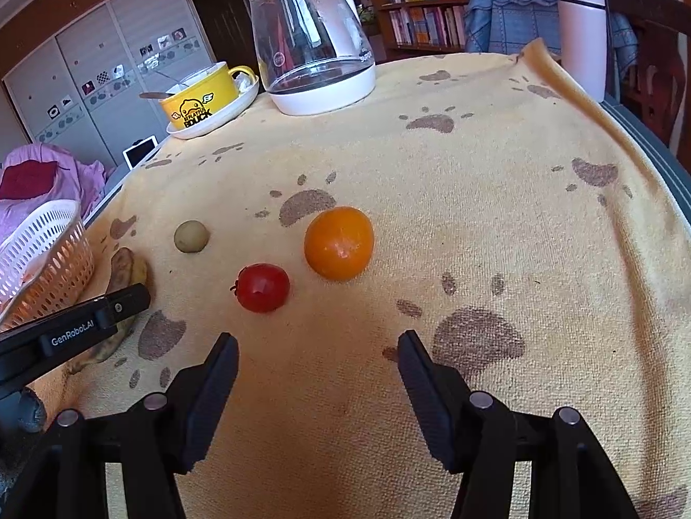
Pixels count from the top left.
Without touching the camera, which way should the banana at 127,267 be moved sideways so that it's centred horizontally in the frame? Right
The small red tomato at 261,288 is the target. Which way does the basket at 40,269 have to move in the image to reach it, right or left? Right
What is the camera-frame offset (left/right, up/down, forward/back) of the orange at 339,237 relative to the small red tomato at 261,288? Right 4.1 centimeters, up 2.7 centimeters, back 0.6 centimeters
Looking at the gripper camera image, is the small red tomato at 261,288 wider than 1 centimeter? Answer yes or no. Yes
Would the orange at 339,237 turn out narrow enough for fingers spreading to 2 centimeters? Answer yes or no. No
